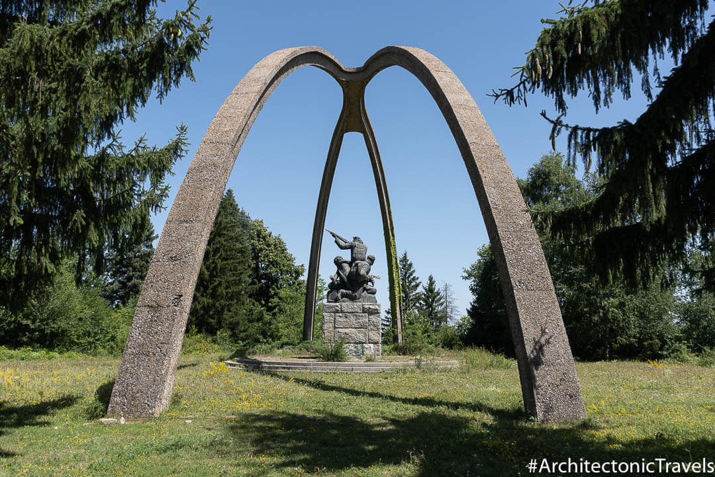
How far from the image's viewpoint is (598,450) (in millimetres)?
4711

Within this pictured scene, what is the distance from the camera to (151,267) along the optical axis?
22.7 feet

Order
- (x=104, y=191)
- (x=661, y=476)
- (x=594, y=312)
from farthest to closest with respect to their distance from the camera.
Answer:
(x=594, y=312)
(x=104, y=191)
(x=661, y=476)

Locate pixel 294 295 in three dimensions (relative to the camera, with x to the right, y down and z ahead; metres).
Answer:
(-4.29, 3.93, 30.72)

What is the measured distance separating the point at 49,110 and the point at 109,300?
114ft

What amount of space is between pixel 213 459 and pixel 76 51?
5535 mm

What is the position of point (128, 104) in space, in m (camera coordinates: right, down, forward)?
(-3.39, -1.98, 6.62)

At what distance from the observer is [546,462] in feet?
14.3

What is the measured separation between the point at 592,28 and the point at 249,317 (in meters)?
29.2

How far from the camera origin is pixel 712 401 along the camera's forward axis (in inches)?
280

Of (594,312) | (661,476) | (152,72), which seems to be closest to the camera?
(661,476)

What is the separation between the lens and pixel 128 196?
7891 millimetres

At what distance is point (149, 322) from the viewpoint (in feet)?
21.5

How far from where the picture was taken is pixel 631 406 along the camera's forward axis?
6855 millimetres

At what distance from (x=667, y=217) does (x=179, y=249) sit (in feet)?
20.9

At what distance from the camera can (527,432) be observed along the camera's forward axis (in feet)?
18.0

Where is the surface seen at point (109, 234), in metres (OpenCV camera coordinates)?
(-4.59, -0.08, 8.29)

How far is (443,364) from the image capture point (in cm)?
1278

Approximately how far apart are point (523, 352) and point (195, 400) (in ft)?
17.1

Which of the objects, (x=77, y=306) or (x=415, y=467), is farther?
(x=77, y=306)

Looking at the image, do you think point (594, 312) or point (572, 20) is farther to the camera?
point (594, 312)

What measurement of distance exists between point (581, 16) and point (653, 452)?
4.54 m

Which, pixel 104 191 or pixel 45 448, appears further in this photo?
pixel 104 191
